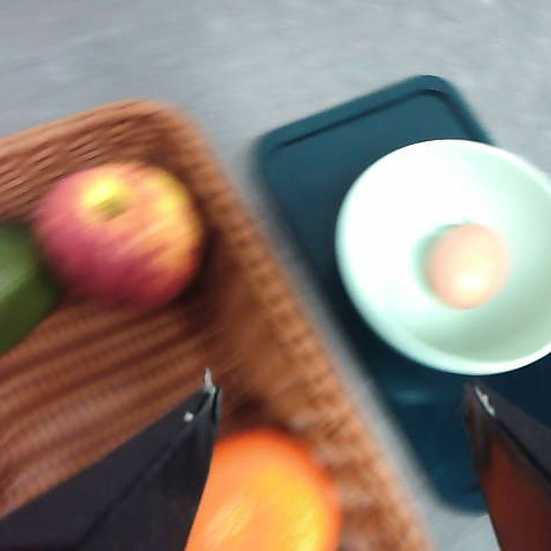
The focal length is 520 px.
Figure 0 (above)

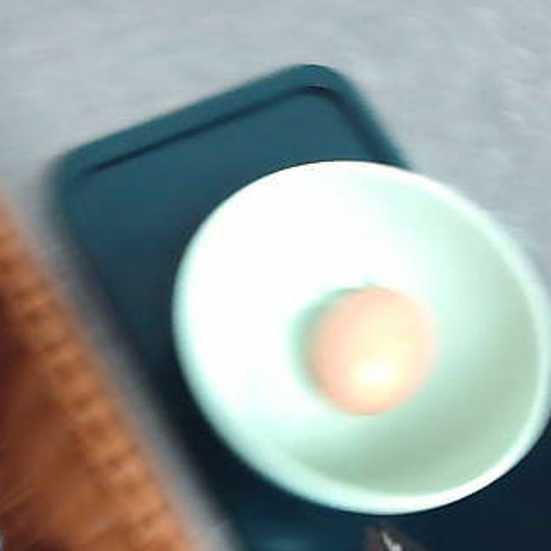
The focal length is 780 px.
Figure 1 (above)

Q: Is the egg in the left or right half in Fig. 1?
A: Right
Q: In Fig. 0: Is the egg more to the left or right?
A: Right
